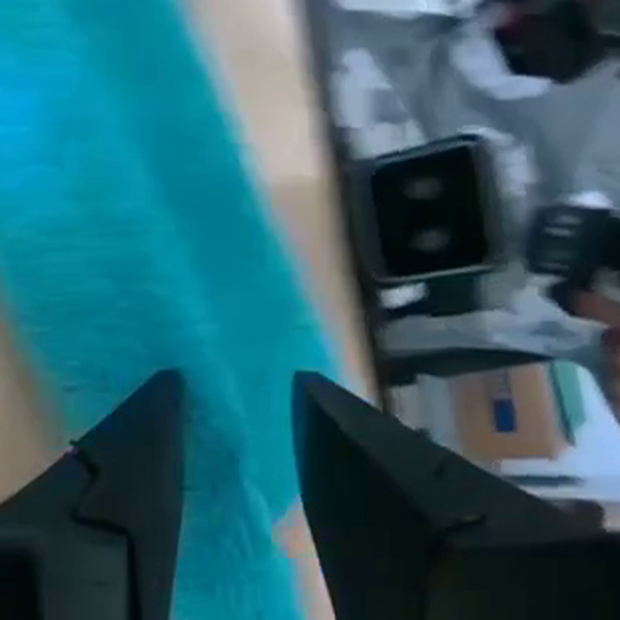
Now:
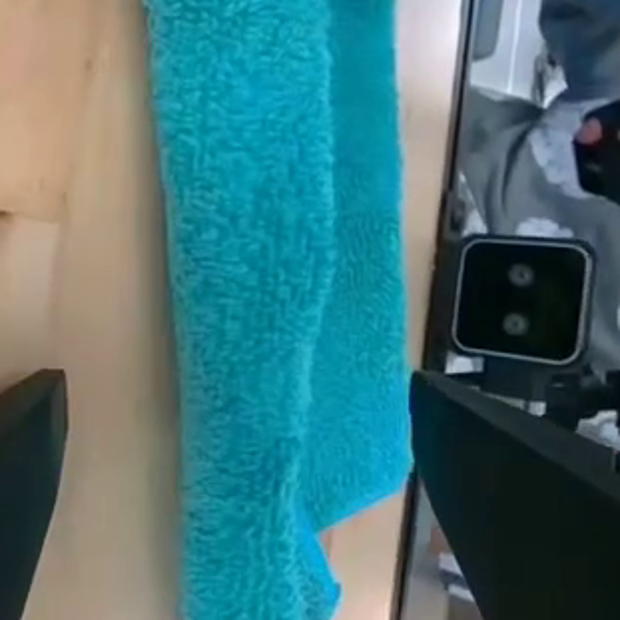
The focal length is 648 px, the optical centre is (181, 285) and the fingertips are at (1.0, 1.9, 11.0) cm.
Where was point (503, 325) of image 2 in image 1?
[414, 246]
